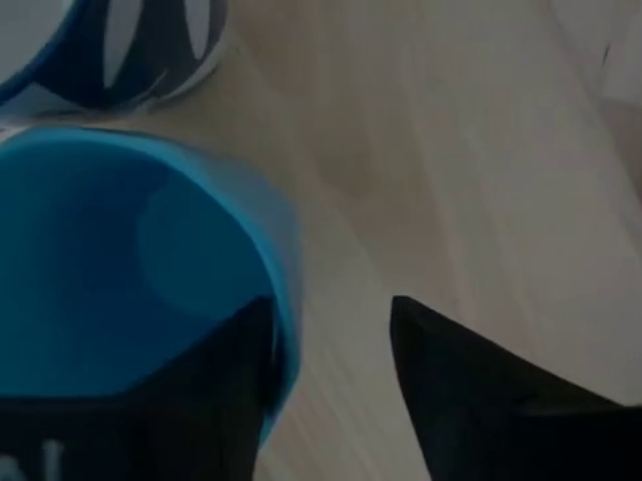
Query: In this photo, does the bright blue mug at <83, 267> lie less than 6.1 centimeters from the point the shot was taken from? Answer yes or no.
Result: no
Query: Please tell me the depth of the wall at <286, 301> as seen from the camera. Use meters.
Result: 0.086 meters
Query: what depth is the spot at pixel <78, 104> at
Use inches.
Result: 3.3 inches
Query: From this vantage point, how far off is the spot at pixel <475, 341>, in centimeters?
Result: 8.1 centimeters
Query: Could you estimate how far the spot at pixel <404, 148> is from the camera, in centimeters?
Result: 17.2 centimeters
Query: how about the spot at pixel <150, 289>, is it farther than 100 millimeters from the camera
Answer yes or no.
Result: yes
